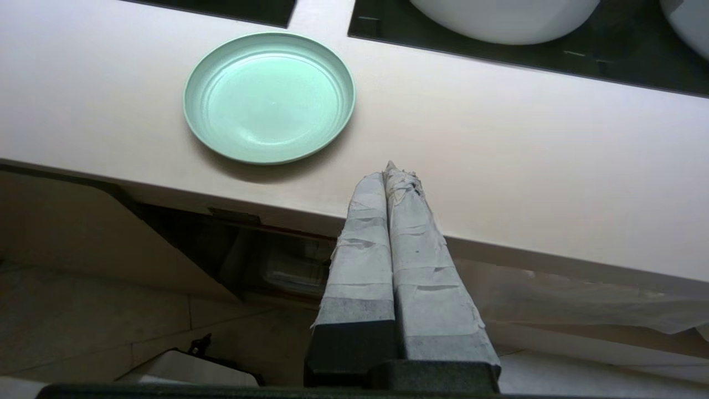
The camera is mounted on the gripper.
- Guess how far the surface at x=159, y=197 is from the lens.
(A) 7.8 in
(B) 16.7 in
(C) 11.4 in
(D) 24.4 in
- (B) 16.7 in
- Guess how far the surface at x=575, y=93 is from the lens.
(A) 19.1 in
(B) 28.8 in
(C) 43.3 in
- (A) 19.1 in
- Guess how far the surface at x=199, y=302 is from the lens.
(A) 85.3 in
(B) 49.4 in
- (B) 49.4 in
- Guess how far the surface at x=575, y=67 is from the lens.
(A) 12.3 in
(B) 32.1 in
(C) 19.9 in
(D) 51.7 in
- (C) 19.9 in
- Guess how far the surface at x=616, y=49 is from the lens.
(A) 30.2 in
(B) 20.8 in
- (B) 20.8 in
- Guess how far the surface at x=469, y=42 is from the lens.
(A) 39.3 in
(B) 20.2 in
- (B) 20.2 in
